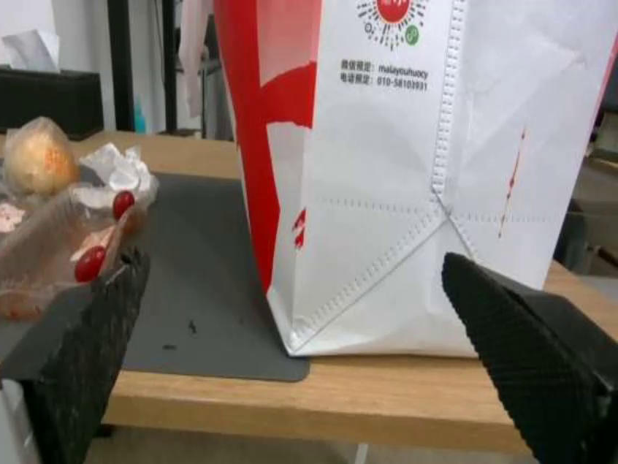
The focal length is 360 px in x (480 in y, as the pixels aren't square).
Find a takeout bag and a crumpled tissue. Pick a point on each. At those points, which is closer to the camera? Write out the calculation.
Takeout bag: at (421, 169), depth ≈ 24.7 cm
Crumpled tissue: at (117, 169), depth ≈ 50.3 cm
Comparison: 24.7 < 50.3
Answer: takeout bag
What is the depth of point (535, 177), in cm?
25.5
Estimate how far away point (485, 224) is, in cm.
26.2
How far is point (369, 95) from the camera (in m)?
0.236
